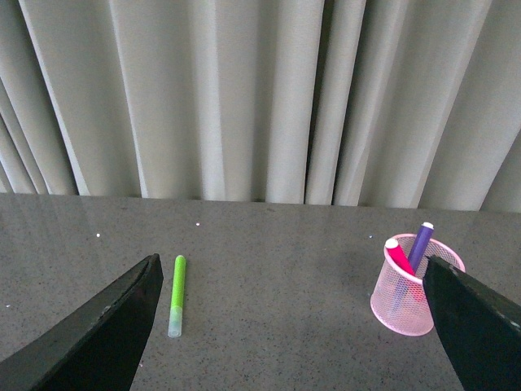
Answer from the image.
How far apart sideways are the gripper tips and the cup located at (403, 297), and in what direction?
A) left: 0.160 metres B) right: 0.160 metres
B
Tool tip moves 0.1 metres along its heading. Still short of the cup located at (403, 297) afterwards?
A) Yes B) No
A
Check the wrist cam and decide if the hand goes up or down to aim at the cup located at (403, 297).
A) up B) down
B
